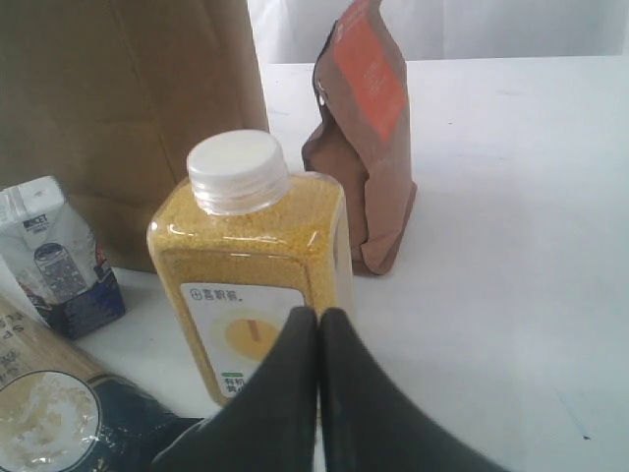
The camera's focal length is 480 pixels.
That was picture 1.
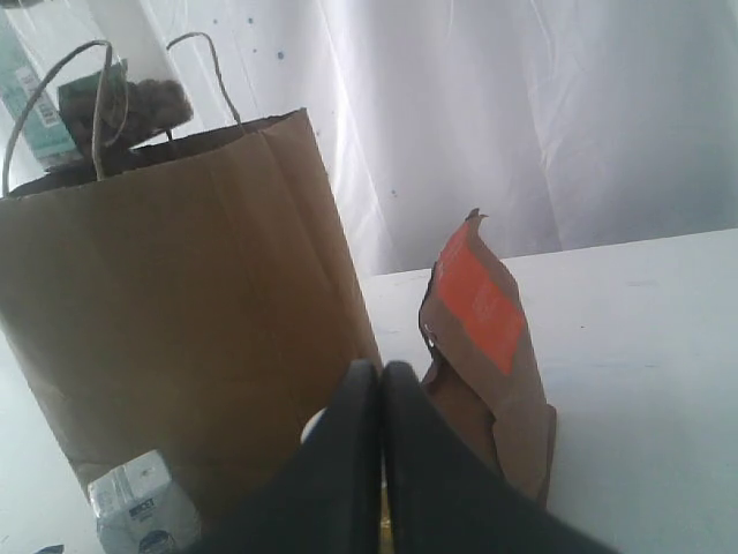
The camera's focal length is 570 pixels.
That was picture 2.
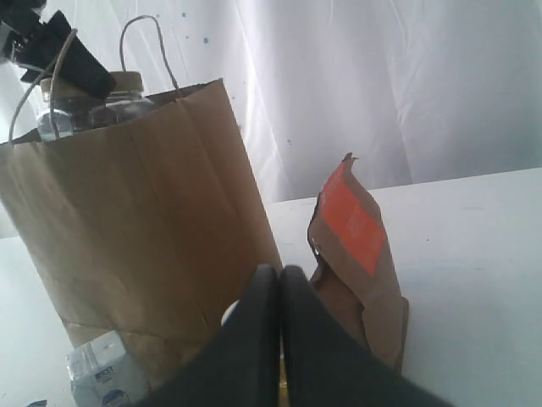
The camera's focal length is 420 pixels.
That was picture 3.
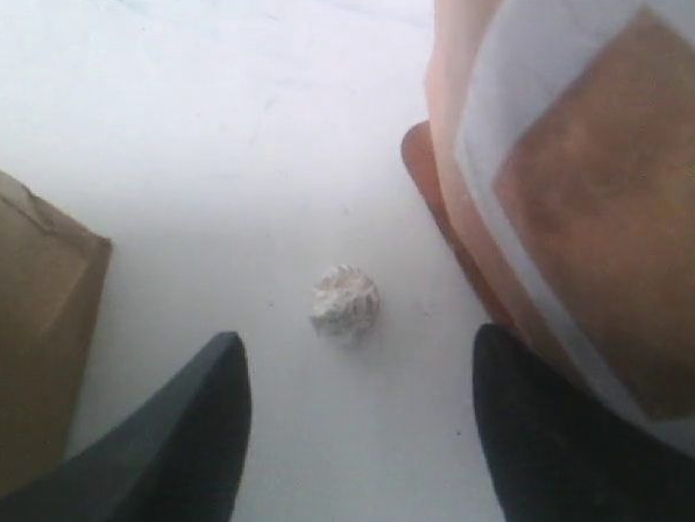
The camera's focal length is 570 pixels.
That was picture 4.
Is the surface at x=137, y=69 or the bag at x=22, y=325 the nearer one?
the bag at x=22, y=325

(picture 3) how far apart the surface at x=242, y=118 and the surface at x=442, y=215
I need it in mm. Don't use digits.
four hundred thirty-nine millimetres

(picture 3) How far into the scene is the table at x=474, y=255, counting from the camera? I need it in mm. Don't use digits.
four hundred eighty millimetres

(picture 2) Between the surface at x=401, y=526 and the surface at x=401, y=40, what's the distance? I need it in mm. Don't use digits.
seven hundred thirty-seven millimetres

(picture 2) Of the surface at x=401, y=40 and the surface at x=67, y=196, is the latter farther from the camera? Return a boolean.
false

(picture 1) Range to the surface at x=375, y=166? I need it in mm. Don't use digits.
three hundred thirteen millimetres

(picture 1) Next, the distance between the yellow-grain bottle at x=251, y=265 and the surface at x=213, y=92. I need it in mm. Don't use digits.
one hundred twenty-seven millimetres

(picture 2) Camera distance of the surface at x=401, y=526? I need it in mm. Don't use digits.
sixty-eight millimetres

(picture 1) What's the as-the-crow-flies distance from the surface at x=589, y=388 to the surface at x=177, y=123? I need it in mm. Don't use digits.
two hundred seventy-six millimetres

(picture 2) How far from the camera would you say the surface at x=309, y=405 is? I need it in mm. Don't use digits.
three hundred thirty-three millimetres

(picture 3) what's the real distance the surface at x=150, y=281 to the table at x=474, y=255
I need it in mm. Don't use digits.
three hundred fifty-eight millimetres

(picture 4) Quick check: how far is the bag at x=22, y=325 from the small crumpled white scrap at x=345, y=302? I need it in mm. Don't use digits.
seventy-nine millimetres

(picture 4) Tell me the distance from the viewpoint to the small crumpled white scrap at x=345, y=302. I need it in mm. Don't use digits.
one hundred fifty millimetres

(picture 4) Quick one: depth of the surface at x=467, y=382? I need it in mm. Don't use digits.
one hundred eight millimetres

